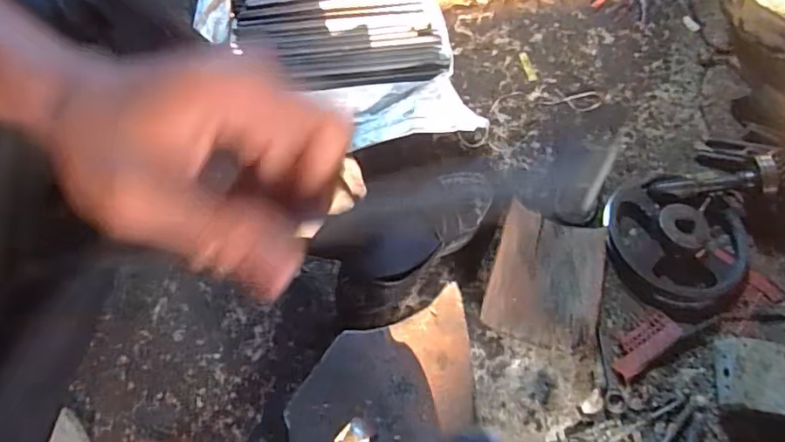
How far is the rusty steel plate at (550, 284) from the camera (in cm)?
70.4
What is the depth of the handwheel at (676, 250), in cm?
73.1
